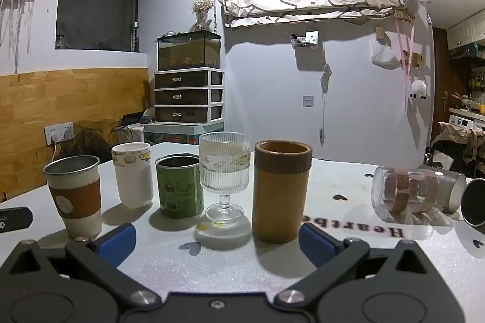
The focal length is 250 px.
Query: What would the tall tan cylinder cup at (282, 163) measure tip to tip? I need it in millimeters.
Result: About 134 mm
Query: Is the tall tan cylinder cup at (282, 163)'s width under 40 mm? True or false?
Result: False
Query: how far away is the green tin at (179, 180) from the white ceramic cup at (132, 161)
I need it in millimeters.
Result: About 82 mm
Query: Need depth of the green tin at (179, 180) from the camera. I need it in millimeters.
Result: About 363 mm
